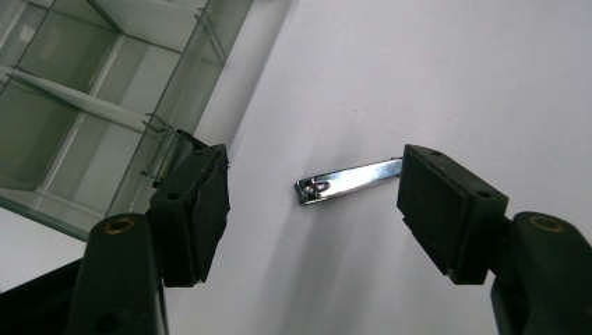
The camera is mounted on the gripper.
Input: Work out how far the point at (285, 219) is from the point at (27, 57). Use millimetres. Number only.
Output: 128
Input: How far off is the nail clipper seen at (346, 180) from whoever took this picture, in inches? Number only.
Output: 5.7
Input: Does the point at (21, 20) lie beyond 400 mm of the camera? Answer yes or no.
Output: No.
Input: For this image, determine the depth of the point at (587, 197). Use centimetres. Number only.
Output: 14.4
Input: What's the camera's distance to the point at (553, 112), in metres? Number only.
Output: 0.153
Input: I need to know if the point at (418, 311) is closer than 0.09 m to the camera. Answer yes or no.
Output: No.
